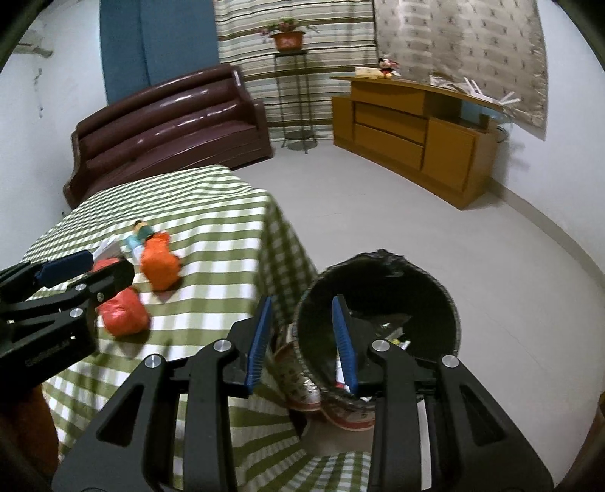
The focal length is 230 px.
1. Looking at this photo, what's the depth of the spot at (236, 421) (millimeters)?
Maybe 103 mm.
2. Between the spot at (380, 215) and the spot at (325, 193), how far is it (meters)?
Close to 0.36 m.
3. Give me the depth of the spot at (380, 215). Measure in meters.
It's about 1.12 m away.
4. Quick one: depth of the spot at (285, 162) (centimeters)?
172 cm or so.
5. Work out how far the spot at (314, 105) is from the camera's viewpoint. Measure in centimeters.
Maybe 180 cm.
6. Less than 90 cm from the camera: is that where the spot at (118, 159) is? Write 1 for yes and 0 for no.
0
